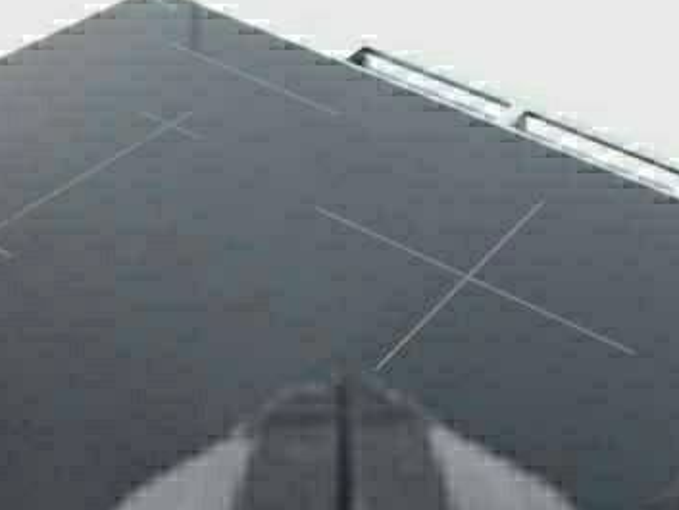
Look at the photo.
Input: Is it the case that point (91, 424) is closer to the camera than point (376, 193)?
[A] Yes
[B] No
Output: A
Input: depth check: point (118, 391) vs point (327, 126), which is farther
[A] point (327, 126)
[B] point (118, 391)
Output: A
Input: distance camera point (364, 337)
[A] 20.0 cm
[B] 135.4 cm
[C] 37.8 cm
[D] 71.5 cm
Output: D
